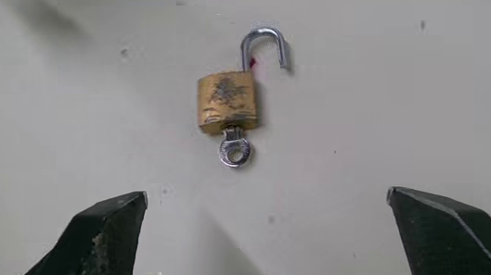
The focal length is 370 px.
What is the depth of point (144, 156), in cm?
15.1
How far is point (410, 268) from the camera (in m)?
0.10
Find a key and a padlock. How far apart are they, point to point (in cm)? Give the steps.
Key: at (236, 149), depth ≈ 14.4 cm
Padlock: at (227, 102), depth ≈ 14.2 cm
Offset in the image plane ≈ 1.8 cm
Depth offset = 14.4 − 14.2 = 0.2 cm
Distance = √(offset in the image plane² + depth offset²) = √(1.8² + 0.2²) = 1.8 cm
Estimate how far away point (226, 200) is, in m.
0.14
